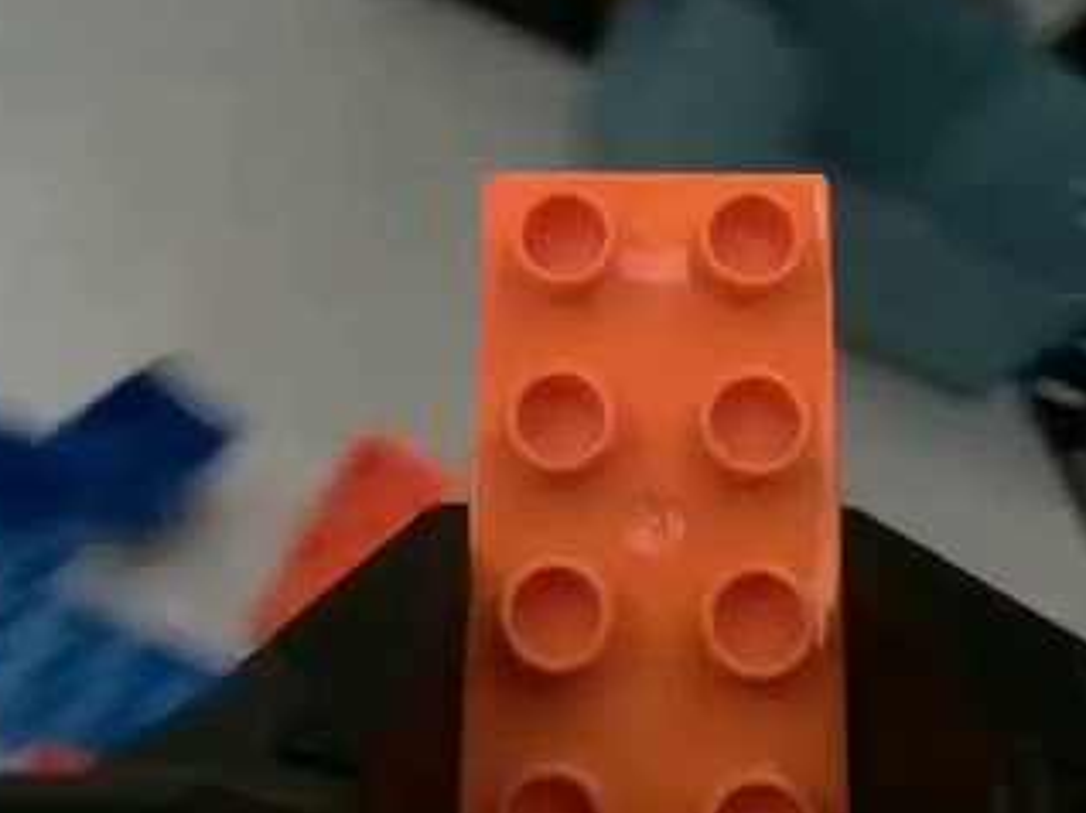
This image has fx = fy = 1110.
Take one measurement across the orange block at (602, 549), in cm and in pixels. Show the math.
Actual span ≈ 3.1 cm
Edges: (472, 549), (834, 549)
Span in pixels = 834 - 472 = 362 px
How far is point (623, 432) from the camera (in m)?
0.094
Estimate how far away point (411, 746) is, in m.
0.073
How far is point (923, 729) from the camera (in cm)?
7.6
